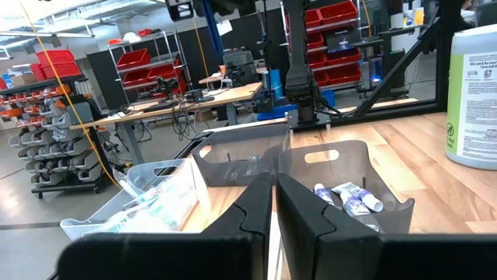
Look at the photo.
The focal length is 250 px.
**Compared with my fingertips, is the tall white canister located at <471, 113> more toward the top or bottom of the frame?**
top

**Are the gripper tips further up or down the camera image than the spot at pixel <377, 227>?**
up

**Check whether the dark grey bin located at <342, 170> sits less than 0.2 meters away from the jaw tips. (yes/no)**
no

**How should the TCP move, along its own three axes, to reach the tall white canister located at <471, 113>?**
right 0.332 meters, then down 0.034 meters, then forward 0.284 meters

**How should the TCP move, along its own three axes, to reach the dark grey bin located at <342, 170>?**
right 0.148 meters, then down 0.138 meters, then forward 0.294 meters

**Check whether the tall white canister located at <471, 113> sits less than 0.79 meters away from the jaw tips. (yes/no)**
yes

